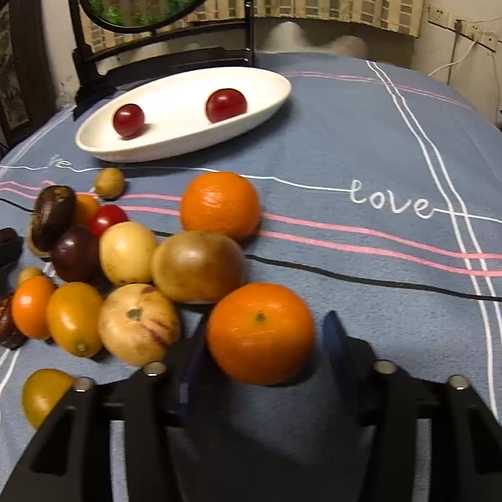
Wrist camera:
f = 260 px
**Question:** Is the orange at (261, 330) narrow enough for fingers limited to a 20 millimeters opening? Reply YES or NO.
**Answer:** NO

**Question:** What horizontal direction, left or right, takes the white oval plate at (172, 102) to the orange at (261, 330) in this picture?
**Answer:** right

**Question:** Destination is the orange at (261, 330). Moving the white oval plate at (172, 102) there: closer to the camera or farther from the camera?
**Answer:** closer

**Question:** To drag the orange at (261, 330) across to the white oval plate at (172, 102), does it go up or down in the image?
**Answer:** up

